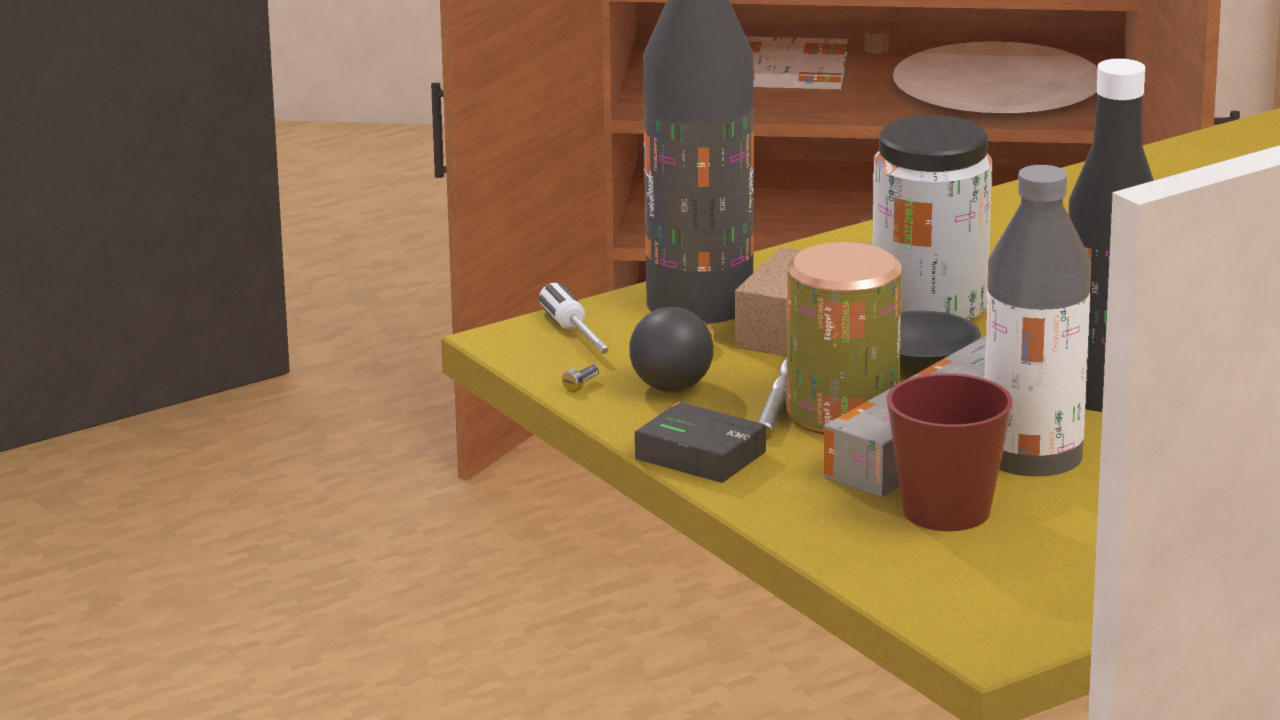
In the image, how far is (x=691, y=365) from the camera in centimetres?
233.3

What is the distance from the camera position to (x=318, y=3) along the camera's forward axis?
521.6cm

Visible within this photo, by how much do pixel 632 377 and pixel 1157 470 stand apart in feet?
2.036

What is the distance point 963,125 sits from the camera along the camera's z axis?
8.001 ft

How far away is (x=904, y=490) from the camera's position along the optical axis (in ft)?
7.138

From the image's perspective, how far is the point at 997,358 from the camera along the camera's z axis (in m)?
2.219

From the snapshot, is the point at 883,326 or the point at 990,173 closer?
the point at 883,326

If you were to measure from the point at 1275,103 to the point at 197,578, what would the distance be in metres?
1.862

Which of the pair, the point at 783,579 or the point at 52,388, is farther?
the point at 52,388

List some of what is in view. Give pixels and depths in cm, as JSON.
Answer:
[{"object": "bottle", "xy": [1040, 327], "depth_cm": 219.5}, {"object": "bowl", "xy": [932, 337], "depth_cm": 242.1}]

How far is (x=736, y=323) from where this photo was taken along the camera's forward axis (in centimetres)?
241.7

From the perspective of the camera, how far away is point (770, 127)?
167.94 inches

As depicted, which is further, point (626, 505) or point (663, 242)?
point (626, 505)

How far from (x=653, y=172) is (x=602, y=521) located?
1678 mm

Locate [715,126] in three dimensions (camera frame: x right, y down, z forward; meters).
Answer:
(0.052, -0.160, 2.403)

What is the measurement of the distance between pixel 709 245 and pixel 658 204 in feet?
0.149

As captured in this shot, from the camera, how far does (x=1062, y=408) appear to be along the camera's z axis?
7.290 ft

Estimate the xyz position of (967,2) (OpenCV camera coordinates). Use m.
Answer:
(0.389, -0.425, 4.176)
